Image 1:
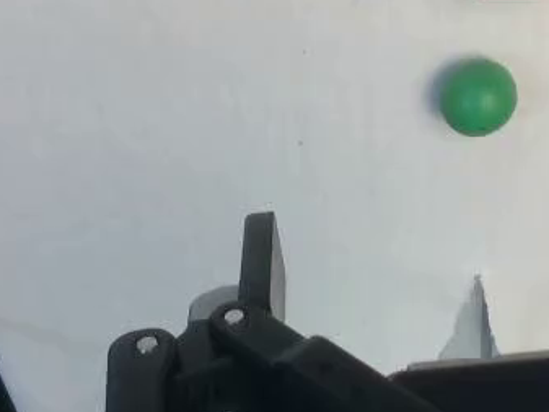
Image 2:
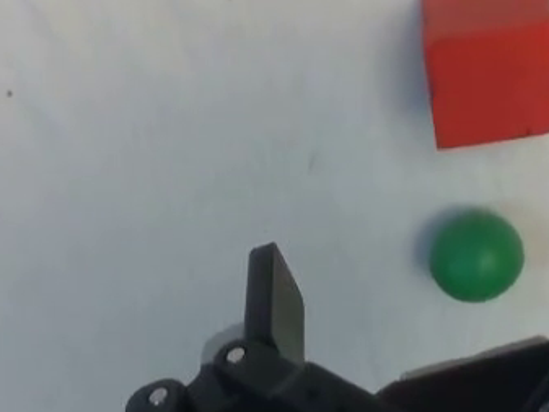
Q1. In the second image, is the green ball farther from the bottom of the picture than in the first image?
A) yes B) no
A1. B

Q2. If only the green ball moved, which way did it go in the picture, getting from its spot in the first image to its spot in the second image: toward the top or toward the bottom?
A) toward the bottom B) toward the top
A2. A

